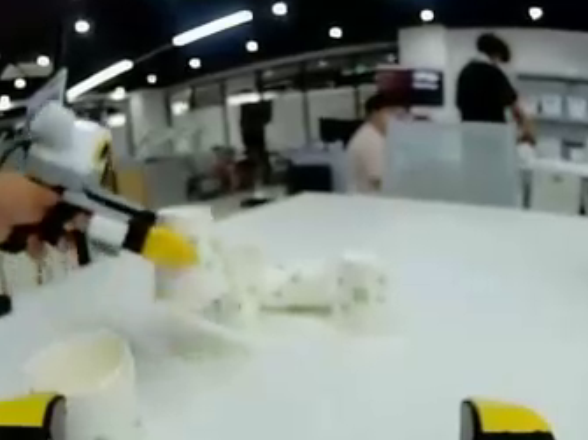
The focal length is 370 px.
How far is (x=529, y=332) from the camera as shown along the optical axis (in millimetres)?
356

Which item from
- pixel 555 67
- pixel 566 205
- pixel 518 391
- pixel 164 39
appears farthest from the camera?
pixel 164 39

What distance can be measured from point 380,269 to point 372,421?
173 millimetres

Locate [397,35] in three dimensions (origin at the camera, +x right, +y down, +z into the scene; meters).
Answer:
(1.566, -2.702, 4.866)

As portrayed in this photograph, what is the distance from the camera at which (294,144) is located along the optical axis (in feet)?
17.28

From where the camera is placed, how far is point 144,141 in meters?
4.99

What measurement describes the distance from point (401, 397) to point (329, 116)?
5.24m

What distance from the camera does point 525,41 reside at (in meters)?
3.85

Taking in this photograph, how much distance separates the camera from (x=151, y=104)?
16.989ft

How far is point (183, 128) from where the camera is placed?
524.8 centimetres

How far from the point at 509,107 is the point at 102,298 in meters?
2.39

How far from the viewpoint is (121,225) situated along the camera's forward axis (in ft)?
0.94

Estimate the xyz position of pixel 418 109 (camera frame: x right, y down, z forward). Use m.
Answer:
(1.076, -0.946, 2.975)

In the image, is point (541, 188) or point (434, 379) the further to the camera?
point (541, 188)

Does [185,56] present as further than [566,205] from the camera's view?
Yes

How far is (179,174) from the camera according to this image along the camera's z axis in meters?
5.00

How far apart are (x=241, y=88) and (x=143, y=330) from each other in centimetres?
522.8

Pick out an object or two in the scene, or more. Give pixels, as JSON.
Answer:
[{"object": "lone cup", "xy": [85, 391]}]
